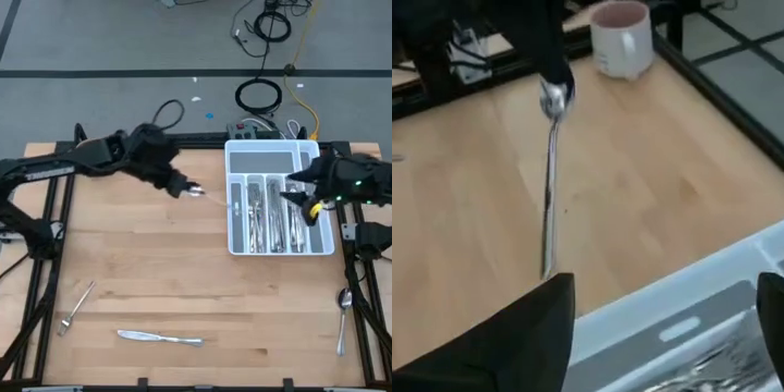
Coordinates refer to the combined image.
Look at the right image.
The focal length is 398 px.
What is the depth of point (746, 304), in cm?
39.0
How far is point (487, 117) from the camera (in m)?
0.632
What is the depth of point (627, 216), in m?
0.479
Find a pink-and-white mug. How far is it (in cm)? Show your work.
Location: (622, 39)
Edge pixels: (591, 44), (651, 36)
Apparent span = √((651 - 591)² + (44 - 36)²) = 61 px
Real span ≈ 9.6 cm
Depth = focal length · real span / apparent span = 398 · 9.6 / 61 = 62.6 cm
